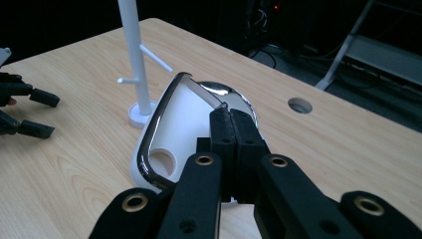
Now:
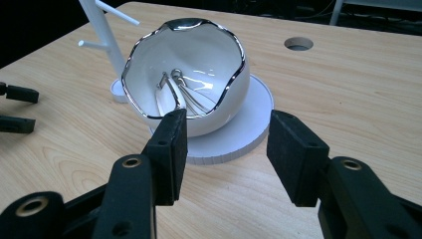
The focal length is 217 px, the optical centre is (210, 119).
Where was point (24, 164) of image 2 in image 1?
[38, 170]
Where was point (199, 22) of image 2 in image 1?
[226, 90]
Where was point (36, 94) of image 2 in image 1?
[57, 100]
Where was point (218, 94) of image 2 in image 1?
hidden
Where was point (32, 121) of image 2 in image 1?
[51, 129]
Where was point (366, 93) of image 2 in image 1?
[347, 169]
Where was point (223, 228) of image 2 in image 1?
out of view
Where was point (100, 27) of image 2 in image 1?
[136, 65]
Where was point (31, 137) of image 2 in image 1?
[47, 143]
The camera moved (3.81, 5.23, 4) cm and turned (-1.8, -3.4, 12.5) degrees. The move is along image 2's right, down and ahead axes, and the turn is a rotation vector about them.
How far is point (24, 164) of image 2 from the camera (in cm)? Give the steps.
In image 1: (38, 170)
Lens distortion: small
Without the rotation = (38, 170) rotated by (1.8, 3.4, -12.5) degrees = (73, 194)
Parallax in x = 73 - 24 = 49 px
Pixels from centre = 73 - 210 = -137 px
Depth = (focal length * move right - pixels from centre * move ahead) / parallax = (217 * 3.81 - (-137) * 4) / 49 = (826.77 - (-548)) / 49 = 1374.77 / 49 = 28.1 cm
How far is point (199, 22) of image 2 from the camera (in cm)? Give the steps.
In image 1: (226, 90)
Lens distortion: small
Without the rotation = (226, 90) rotated by (1.8, 3.4, -12.5) degrees = (232, 79)
Parallax in y = 79 - 22 = 57 px
Pixels from centre = 79 - 119 = -40 px
Depth = (focal length * move down - pixels from centre * move ahead) / parallax = (217 * 5.23 - (-40) * 4) / 57 = (1134.91 - (-160)) / 57 = 1294.91 / 57 = 22.7 cm
